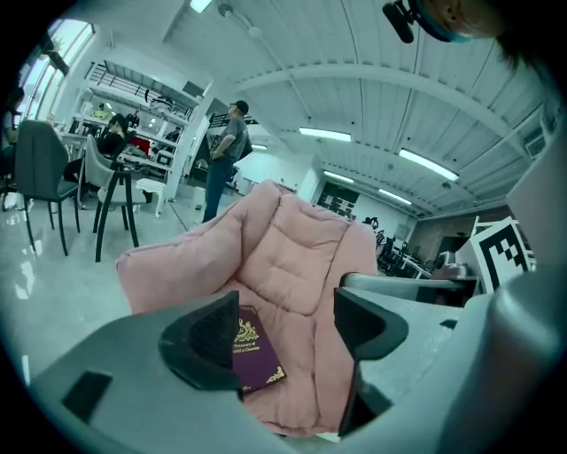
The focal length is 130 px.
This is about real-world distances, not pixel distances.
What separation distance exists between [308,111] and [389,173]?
2783mm

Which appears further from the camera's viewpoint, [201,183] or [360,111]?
[201,183]

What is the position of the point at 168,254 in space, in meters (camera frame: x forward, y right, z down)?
(0.224, -0.240, 0.061)

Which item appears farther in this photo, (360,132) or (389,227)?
(389,227)

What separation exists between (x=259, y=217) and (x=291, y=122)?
375.8 cm

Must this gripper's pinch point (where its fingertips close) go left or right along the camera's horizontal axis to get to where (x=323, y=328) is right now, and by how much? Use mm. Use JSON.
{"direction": "right", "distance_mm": 111}

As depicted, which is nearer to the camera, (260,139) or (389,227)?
(389,227)

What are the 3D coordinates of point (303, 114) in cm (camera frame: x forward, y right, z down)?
(254.6, 42.6, -254.2)

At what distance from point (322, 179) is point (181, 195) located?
14.956ft

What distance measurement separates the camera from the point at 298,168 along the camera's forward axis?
434.1 centimetres

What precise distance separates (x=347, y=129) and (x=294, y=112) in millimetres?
1287

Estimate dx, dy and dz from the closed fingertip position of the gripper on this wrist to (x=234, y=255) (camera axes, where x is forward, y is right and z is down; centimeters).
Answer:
(31.7, -17.7, 4.8)

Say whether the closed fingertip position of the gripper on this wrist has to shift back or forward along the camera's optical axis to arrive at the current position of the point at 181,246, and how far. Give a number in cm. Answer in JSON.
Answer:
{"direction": "forward", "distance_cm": 15.8}

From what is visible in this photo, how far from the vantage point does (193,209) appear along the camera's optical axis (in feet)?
7.150

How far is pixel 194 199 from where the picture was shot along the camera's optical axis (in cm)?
225.6

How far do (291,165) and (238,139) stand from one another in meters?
3.456

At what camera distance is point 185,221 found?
1662 mm

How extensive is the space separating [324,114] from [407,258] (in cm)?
425.2

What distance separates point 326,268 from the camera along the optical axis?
0.539 m

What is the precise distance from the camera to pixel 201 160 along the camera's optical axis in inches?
144.36

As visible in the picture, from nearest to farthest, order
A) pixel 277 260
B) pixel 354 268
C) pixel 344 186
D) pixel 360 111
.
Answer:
1. pixel 354 268
2. pixel 277 260
3. pixel 360 111
4. pixel 344 186

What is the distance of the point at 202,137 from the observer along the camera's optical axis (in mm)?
3527

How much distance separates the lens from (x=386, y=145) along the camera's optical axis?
2241mm

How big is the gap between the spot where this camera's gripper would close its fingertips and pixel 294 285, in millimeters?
438

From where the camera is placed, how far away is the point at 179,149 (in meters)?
1.884

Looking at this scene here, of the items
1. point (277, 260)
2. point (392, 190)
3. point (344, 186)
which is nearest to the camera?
point (277, 260)

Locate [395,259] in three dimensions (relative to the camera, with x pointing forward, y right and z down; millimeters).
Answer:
(3140, 3163, 965)
